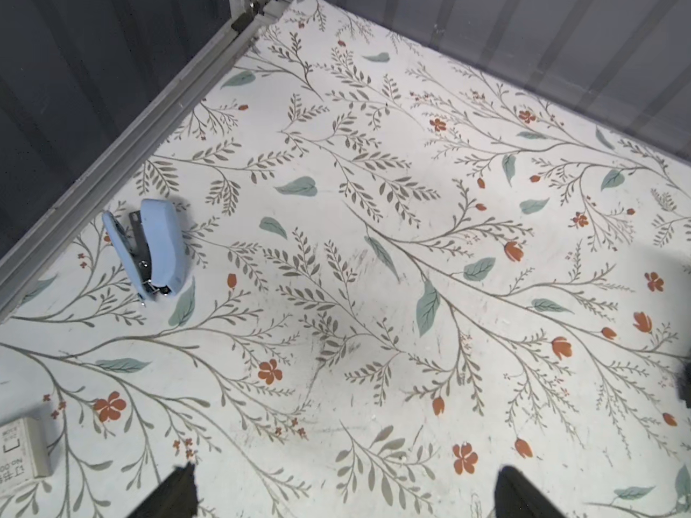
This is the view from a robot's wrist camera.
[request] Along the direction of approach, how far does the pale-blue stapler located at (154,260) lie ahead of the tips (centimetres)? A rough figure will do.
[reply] Around 14 cm to go.
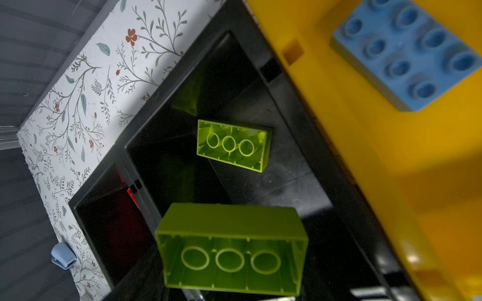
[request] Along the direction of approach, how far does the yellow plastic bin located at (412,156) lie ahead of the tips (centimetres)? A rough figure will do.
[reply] Around 4 cm to go.
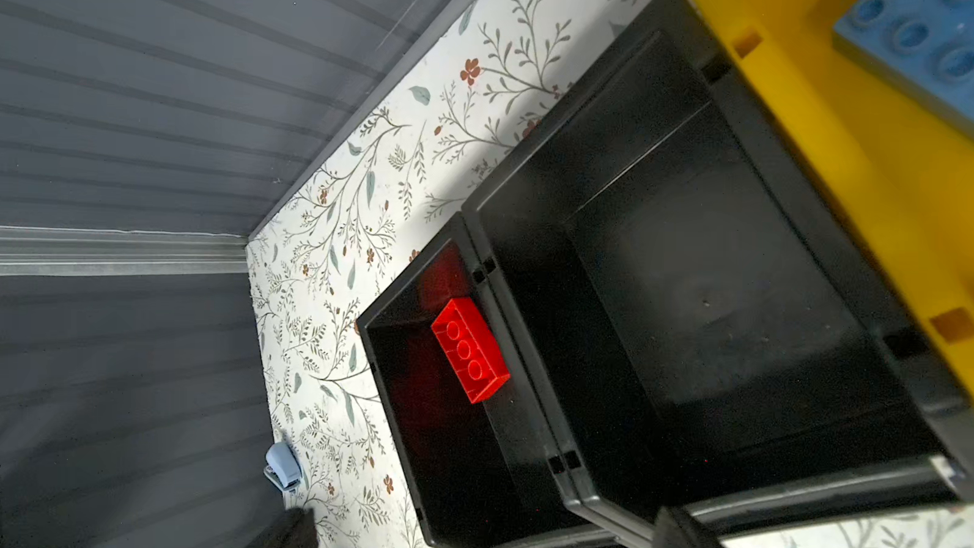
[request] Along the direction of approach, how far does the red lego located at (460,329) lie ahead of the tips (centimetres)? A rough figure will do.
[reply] Around 19 cm to go.
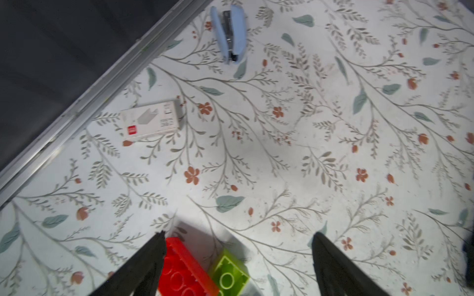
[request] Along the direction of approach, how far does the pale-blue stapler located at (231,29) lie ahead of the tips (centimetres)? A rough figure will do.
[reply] Around 17 cm to go.
